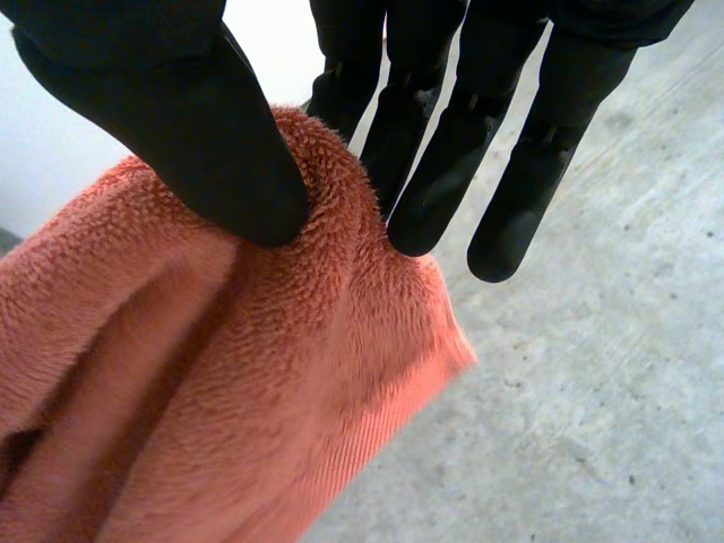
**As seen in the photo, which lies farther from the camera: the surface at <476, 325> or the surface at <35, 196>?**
surface at <35, 196>

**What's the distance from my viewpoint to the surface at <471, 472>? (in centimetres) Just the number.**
64.6

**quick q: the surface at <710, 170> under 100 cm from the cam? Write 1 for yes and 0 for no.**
1

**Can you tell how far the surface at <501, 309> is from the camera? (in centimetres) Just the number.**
73.0

